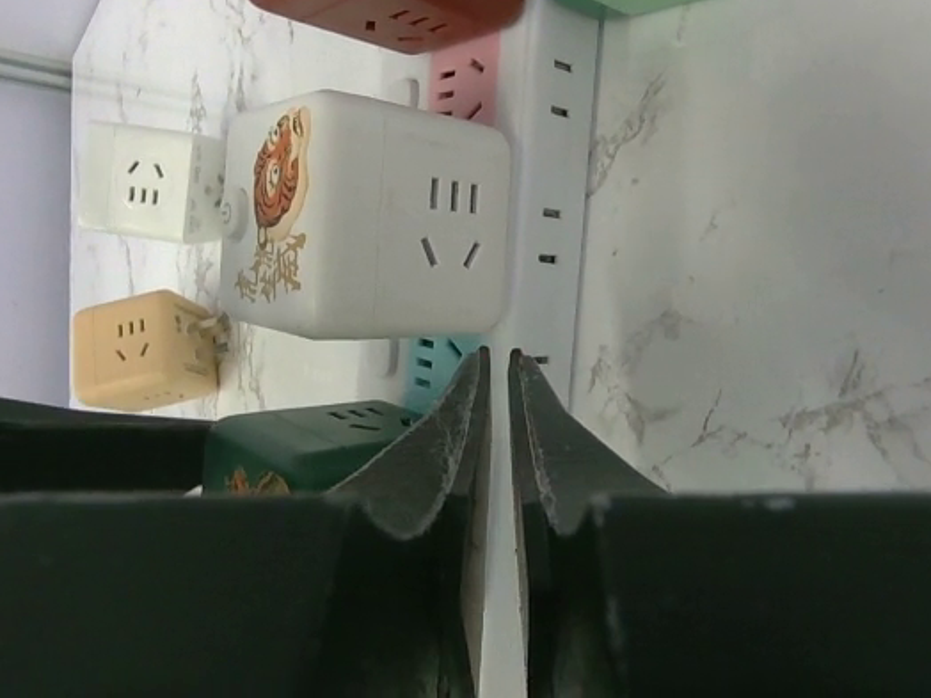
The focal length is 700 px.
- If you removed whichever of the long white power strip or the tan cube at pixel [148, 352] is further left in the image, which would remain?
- the long white power strip
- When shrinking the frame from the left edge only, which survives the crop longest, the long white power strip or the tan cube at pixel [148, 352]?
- the long white power strip
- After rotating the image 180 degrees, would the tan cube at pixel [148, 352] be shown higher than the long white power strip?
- yes
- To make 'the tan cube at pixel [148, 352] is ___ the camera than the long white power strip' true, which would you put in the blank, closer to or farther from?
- farther from
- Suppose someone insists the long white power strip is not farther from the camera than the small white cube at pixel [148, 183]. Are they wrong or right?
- right
